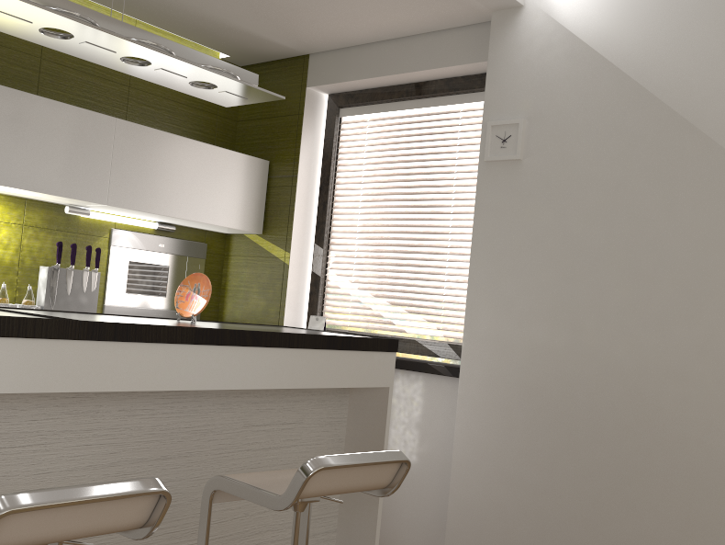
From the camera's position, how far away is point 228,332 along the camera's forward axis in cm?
260

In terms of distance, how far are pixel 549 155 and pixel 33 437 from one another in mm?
2364

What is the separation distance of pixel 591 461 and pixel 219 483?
1.71 metres

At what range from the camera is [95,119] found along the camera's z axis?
386 centimetres

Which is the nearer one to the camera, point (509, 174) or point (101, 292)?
point (509, 174)

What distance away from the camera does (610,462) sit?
325 centimetres

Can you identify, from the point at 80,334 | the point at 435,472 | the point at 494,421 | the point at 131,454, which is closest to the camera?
the point at 80,334

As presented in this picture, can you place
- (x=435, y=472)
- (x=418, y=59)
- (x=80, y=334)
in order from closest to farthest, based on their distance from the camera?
(x=80, y=334) → (x=435, y=472) → (x=418, y=59)

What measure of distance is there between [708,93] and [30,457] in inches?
107

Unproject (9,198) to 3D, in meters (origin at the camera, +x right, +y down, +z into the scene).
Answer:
(-1.71, -0.36, 3.88)

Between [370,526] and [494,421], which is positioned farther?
[494,421]

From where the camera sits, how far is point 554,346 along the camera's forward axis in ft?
11.3

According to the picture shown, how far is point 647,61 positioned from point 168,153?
234 cm

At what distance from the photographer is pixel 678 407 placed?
312 cm

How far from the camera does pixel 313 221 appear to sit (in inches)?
187

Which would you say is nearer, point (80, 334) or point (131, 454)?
point (80, 334)

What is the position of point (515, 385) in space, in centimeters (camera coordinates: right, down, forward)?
(66, 49, 355)

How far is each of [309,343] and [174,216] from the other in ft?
5.44

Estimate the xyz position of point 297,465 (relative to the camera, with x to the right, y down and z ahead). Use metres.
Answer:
(-0.26, 0.76, 3.19)

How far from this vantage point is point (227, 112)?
4.94 m

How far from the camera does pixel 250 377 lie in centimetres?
269

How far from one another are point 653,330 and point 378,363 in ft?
3.54

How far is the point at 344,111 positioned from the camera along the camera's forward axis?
4702mm
